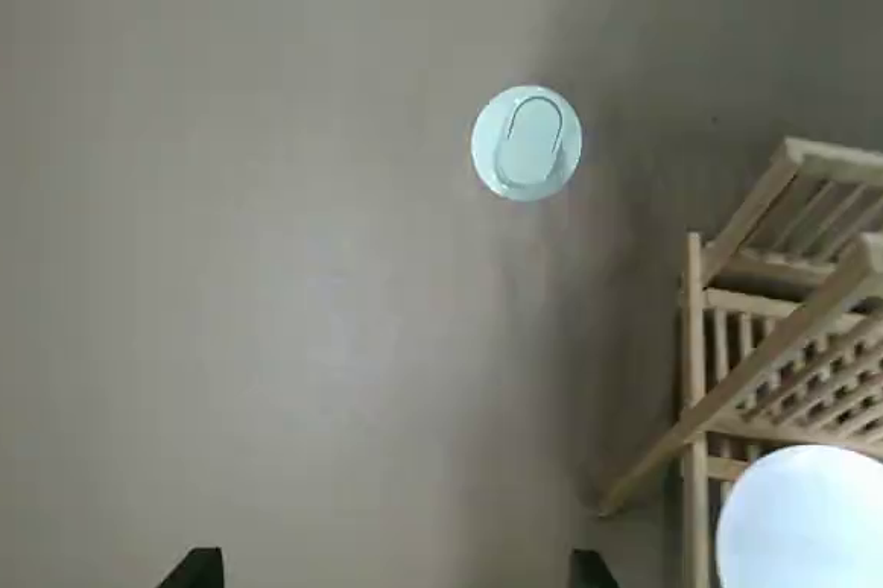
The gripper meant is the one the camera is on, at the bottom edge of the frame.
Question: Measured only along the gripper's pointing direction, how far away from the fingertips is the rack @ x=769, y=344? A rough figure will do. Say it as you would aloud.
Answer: Twenty-one centimetres

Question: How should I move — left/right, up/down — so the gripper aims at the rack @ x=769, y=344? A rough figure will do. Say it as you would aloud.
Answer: Twenty-one centimetres to the right, then four centimetres up

